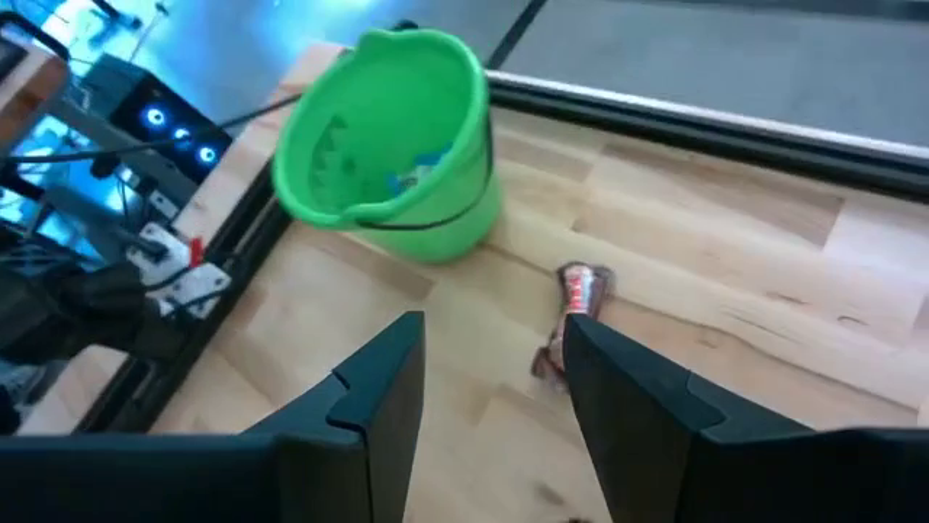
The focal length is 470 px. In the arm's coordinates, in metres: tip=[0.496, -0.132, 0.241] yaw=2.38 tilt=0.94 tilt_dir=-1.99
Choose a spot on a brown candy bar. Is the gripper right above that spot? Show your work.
Brown candy bar: at (585, 281)
Where the gripper would land: (640, 452)
Error right in the image ≈ -0.016 m
Error up in the image ≈ 0.112 m
Image right, in the arm's axes = (cos(yaw), sin(yaw)) = (cos(2.38), sin(2.38)) = (-0.724, 0.690)
Image up, in the arm's axes = (-sin(yaw), cos(yaw)) = (-0.690, -0.724)
Move = error right × image right + error up × image up = -0.016 × (-0.724, 0.690) + 0.112 × (-0.690, -0.724) = (-0.066, -0.092) m
Goal = tip + move = (0.496, -0.132) + (-0.066, -0.092) = (0.430, -0.224) m
Distance to move = √((-0.066)² + (-0.092)²) = 0.113 m
Lined up (within 0.02 m)? 0.113 ≥ 0.02, so no
